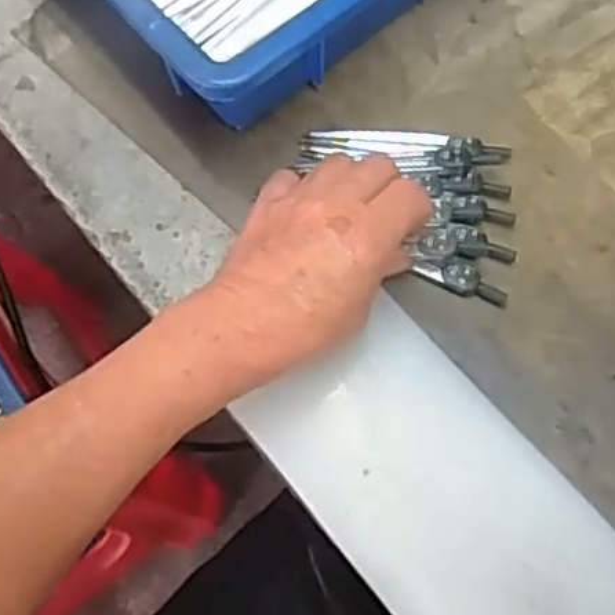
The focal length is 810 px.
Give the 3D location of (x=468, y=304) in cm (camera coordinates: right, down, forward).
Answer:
(8.0, -0.3, 40.6)

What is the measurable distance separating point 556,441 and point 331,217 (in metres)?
0.149

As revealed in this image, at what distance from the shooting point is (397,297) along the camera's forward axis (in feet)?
1.328

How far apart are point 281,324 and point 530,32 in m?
0.251

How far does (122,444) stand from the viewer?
12.32 inches

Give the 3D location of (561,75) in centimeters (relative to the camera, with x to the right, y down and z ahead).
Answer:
(14.8, -13.4, 44.9)

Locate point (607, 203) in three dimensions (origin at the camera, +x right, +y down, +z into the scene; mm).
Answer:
(161, -56, 425)

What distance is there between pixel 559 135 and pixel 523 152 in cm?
2.4

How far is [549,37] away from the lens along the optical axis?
45.5 cm

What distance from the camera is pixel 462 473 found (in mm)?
376

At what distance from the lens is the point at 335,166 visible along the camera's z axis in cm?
37.7

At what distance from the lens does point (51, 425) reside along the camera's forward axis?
0.310m

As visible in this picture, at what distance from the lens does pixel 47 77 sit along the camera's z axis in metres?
0.460

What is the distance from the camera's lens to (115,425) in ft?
1.027

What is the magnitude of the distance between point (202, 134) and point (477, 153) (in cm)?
15.1

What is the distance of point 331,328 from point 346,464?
6.8cm

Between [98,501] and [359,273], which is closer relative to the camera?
[98,501]

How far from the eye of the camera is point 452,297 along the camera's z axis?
40.7cm

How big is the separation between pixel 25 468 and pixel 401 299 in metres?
0.186
